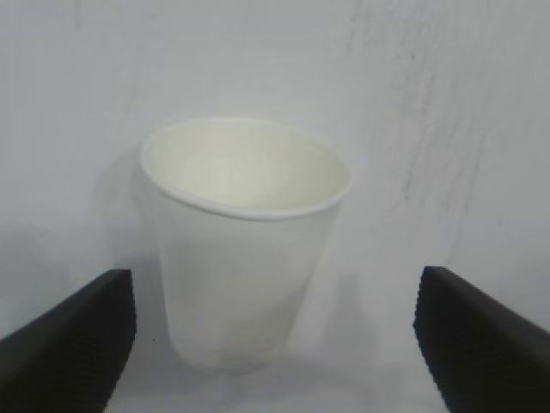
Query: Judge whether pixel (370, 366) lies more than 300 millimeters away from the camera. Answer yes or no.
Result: no
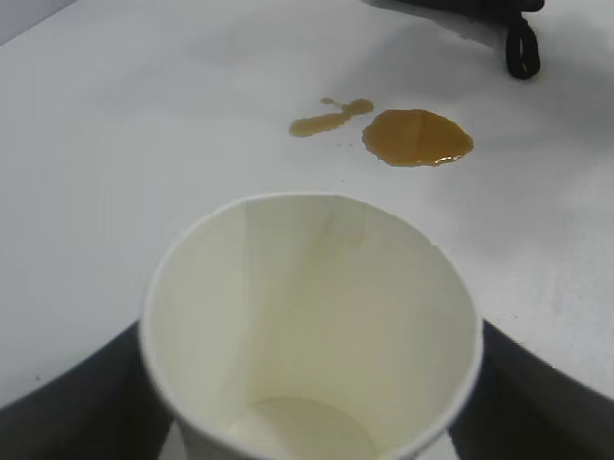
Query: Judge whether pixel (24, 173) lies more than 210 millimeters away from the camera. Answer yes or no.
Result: yes
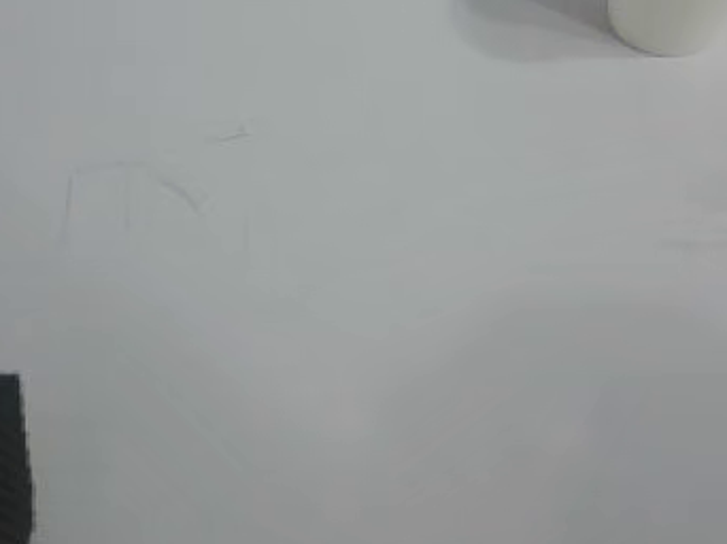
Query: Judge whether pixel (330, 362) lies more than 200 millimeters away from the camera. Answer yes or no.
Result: yes
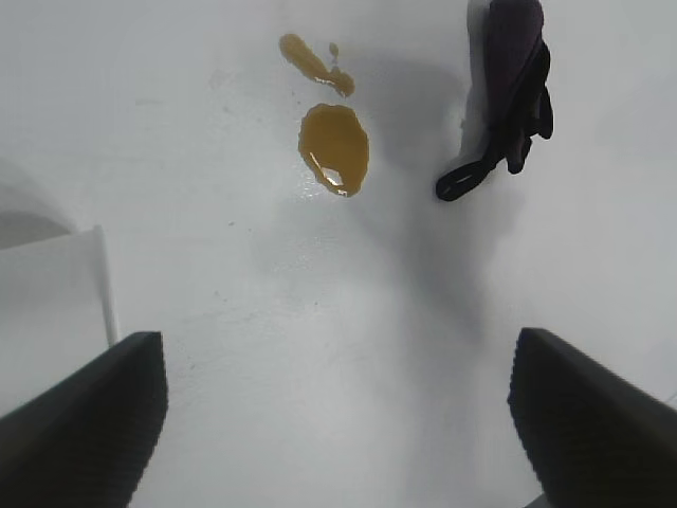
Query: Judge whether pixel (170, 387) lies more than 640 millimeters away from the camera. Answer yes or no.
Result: no
